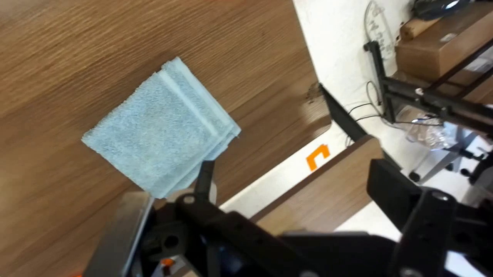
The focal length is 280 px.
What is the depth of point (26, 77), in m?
0.35
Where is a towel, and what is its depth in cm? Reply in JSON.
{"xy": [153, 130], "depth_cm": 42.8}
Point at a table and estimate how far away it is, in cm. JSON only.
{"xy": [50, 73], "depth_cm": 35.6}
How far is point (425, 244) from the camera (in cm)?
8.0
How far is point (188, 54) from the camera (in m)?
0.41
